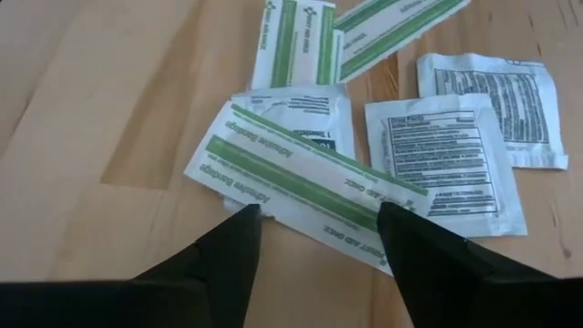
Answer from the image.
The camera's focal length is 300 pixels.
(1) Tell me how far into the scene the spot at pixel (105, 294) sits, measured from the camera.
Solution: 3.4 centimeters
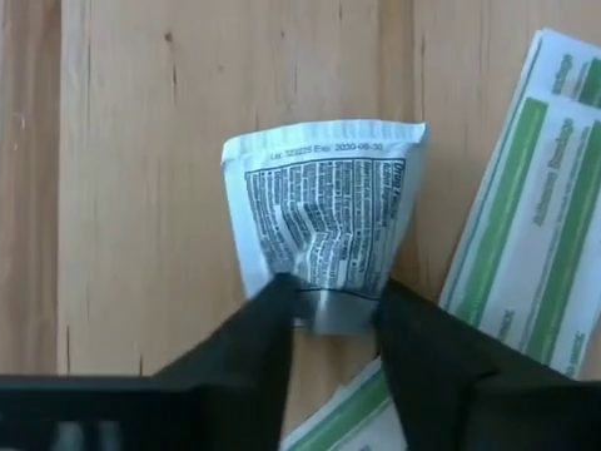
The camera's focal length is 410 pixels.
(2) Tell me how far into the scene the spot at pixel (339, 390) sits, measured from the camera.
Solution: 9.6 centimeters
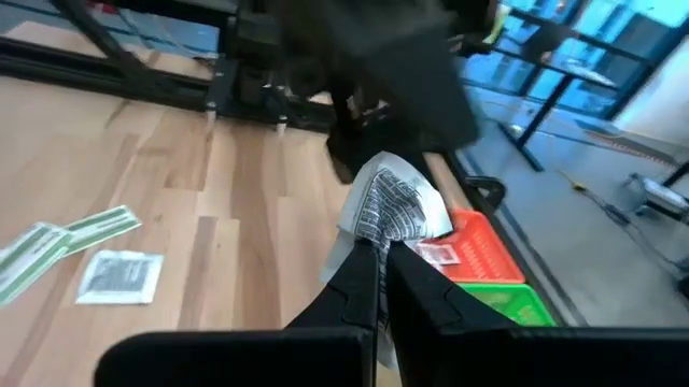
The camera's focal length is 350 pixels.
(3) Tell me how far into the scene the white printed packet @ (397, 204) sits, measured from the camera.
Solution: 10.7 centimeters
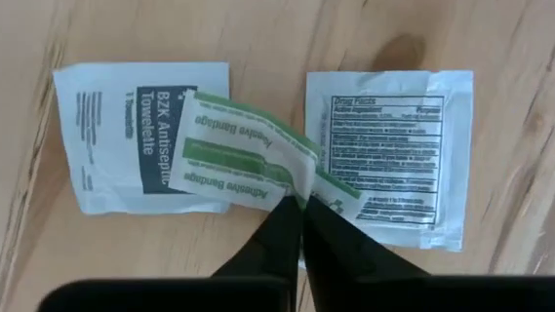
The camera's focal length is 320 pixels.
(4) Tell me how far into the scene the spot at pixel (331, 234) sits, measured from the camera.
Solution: 7.6 centimeters
